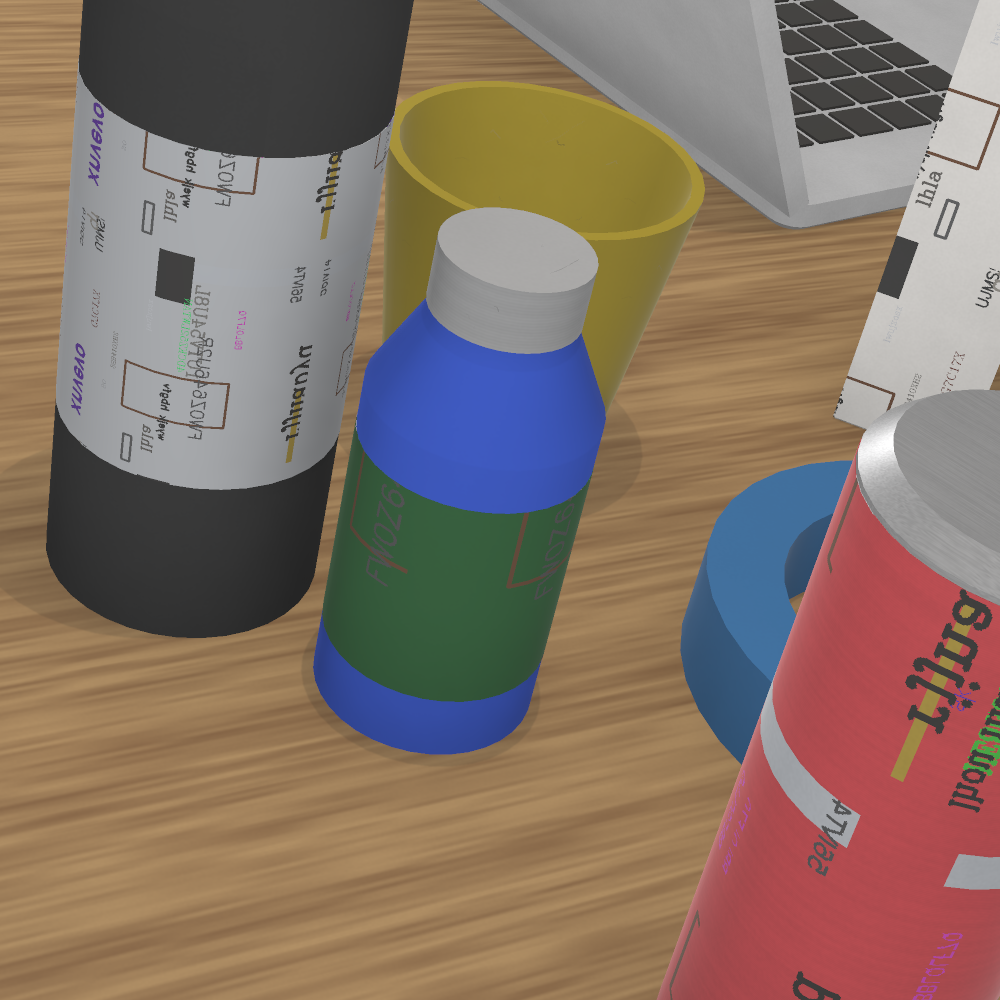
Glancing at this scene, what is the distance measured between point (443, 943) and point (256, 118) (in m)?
0.15

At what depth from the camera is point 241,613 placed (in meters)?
0.42

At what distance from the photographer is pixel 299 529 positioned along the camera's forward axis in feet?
1.38

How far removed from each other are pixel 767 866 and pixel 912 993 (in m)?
0.03

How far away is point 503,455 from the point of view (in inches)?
14.34

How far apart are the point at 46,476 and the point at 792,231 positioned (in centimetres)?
27.1

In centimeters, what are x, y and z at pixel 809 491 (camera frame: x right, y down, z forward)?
(7.3, -0.2, 46.7)

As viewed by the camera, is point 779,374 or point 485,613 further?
point 779,374

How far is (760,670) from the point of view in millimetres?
411

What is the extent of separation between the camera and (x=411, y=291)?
0.45 metres

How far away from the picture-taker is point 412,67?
668 millimetres

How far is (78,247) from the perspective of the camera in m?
0.38

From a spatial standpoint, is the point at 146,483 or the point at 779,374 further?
the point at 779,374

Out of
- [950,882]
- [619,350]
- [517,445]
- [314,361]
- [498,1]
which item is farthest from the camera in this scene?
[498,1]

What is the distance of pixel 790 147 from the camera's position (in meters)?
0.60

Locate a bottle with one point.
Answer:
(464,490)

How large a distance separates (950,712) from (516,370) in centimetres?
11.7

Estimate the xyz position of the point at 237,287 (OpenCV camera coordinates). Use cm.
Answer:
(-4.9, -4.0, 37.1)
